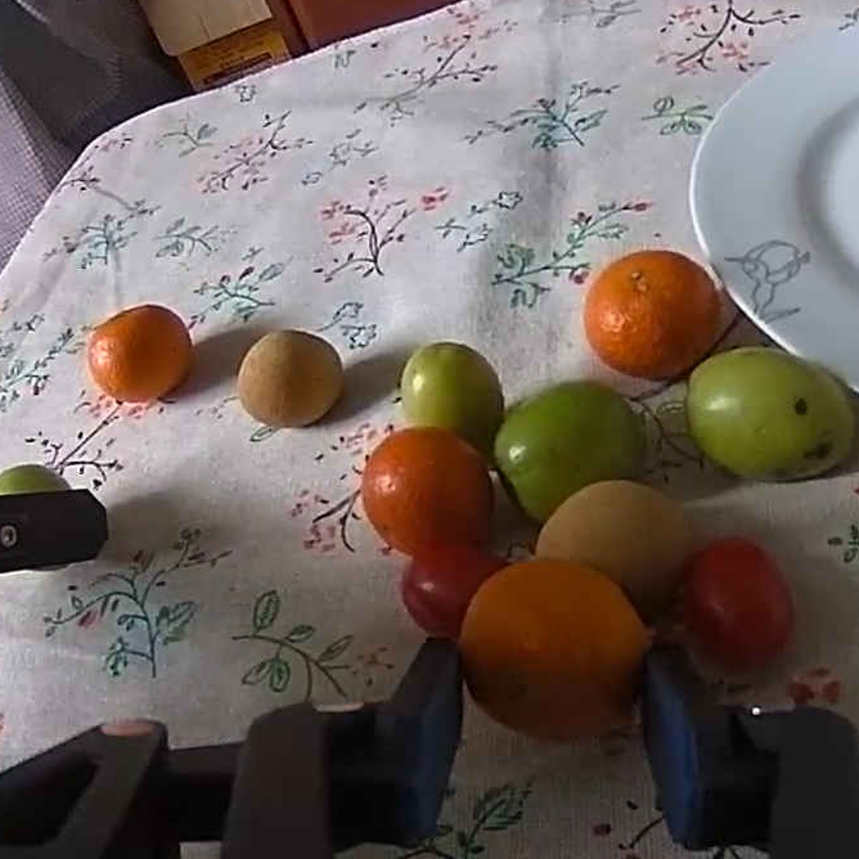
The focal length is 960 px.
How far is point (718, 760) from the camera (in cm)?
9.4
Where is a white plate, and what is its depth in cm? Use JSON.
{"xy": [830, 356], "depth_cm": 20.6}
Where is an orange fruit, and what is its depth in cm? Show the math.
Position in the image: (552, 646)
Endpoints: (531, 736), (570, 563)
Span in the image = sqrt((570 - 531)**2 + (736 - 563)**2) = 177 px
Real span ~ 2.7 cm
Distance = focal length * real span / span in the image = 960 * 2.7 / 177 = 14.6 cm
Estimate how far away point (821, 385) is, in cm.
19.4
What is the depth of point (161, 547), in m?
0.245
